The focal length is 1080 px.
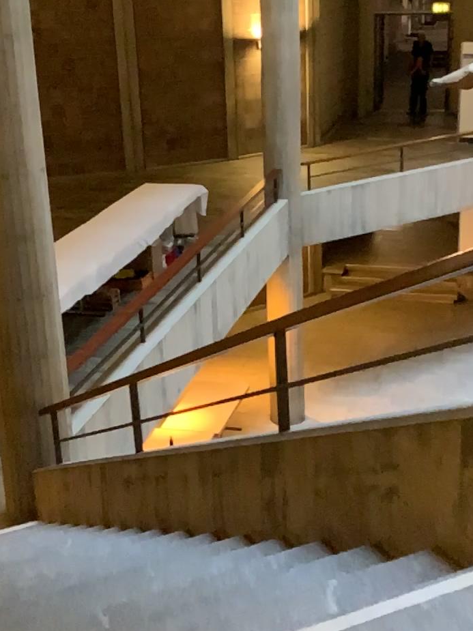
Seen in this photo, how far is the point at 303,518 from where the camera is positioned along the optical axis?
3.77 meters

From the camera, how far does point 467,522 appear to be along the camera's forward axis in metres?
2.89

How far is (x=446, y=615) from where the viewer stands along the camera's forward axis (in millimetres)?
2467

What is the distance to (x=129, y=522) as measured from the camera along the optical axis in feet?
16.1

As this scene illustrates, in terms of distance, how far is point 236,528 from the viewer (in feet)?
13.9

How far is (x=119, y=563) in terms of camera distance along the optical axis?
13.4ft

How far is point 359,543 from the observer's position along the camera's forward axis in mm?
3438

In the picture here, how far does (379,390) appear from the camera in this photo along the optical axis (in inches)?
135
